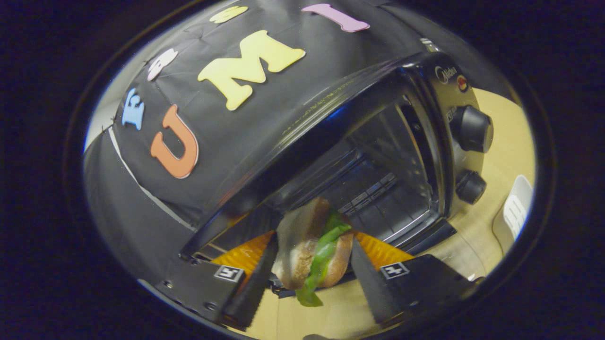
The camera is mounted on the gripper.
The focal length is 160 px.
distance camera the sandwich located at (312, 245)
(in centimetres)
10.6
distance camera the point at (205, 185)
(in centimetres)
53.2
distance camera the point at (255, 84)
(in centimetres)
38.5
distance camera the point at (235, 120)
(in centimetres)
43.4
